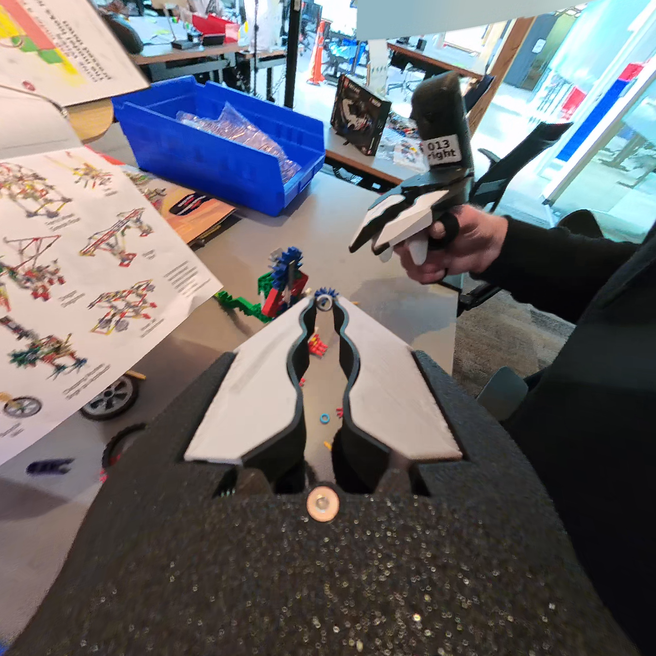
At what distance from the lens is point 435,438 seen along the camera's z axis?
67 mm

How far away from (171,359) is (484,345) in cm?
191.8

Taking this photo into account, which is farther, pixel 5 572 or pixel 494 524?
pixel 5 572

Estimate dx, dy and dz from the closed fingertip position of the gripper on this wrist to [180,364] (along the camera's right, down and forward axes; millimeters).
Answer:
(-154, 53, 135)

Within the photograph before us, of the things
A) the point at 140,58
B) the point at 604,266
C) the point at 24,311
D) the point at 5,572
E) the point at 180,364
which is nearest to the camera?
the point at 24,311

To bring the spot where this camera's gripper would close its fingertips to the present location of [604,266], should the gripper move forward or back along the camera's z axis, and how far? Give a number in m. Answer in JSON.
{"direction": "forward", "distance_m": 0.175}

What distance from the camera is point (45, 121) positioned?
191mm

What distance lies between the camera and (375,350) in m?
0.096

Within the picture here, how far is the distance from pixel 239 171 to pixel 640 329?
1.647 feet

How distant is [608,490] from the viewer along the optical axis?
18.5 centimetres

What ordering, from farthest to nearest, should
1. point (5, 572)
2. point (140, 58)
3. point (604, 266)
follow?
point (140, 58), point (604, 266), point (5, 572)

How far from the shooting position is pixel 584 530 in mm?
190

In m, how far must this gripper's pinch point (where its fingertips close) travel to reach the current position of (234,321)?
0.214

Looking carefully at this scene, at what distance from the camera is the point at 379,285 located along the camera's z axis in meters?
0.427

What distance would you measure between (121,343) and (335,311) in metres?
0.157

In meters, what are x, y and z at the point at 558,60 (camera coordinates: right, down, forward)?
(3.476, -4.039, 4.158)

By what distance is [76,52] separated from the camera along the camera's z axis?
9.08 inches

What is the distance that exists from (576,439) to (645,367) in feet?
0.232

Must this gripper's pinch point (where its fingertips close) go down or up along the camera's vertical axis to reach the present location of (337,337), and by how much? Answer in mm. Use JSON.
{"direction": "down", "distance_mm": 27}

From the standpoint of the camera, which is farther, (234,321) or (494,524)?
(234,321)

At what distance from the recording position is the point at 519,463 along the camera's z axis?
6.2 centimetres

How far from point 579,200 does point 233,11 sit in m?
4.147

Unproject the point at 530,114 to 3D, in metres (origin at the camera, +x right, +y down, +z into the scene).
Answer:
(3.187, -3.354, 4.326)

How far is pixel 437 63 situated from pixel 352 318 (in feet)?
8.986

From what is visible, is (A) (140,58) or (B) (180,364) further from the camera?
(A) (140,58)

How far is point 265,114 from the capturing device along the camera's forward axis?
540 millimetres

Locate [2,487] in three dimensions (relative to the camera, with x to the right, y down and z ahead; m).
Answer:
(-0.241, 0.117, 0.203)
